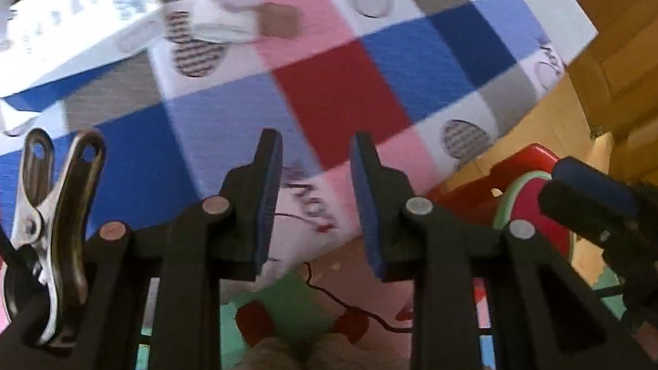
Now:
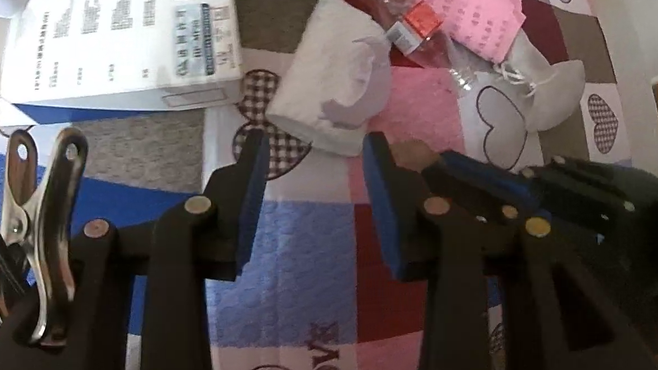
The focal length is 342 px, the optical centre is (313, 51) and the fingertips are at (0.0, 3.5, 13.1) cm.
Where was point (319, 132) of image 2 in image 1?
[224, 27]
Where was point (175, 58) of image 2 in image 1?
[118, 12]
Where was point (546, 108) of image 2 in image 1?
out of view
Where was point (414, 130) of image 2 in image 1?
[296, 12]
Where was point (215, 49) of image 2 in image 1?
out of view
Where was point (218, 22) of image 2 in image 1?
out of view
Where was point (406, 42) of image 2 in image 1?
out of view
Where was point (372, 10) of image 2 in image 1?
out of view
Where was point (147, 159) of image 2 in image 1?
[120, 96]
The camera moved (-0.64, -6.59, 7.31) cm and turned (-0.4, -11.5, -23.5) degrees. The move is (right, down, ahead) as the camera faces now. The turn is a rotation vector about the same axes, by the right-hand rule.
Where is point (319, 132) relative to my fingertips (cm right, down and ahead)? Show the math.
Same point in image 1: (224, 27)
Lens distortion: small
With the camera's turn undone = (224, 27) rotated by (0.4, 11.5, 23.5) degrees = (309, 6)
Shift in y = 6 - 132 = -126 px
Pixels from centre = 6 - 51 = -45 px
Depth = (focal length * move down - pixels from centre * move ahead) / shift = (342 * (-6.59) - (-45) * 7.31) / (-126) = (-2253.78 - (-328.95)) / (-126) = -1924.83 / (-126) = 15.3 cm
Right of the camera = (x - centre x) * depth / focal length = (319 - 313) * 15.3 / 342 = 0.3 cm
Down from the camera = (y - centre y) * depth / focal length = (132 - 51) * 15.3 / 342 = 3.6 cm
From the fingertips = (right, down, depth) - fingertips = (0.3, 3.6, 15.3) - (0.0, 3.5, 13.1) = (0.3, 0.1, 2.2) cm
Between the fingers? no
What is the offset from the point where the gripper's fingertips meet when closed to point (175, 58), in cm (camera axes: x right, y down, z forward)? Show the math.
Same point in image 1: (118, 12)
Lens distortion: too large to triangulate
Depth ≈ 13.1 cm
Right of the camera ≈ -5.6 cm
Down from the camera ≈ 0.3 cm
From the fingertips = (right, down, depth) - fingertips = (-5.6, 0.3, 13.1) - (0.0, 3.5, 13.1) = (-5.6, -3.2, 0.0) cm
Between the fingers? no
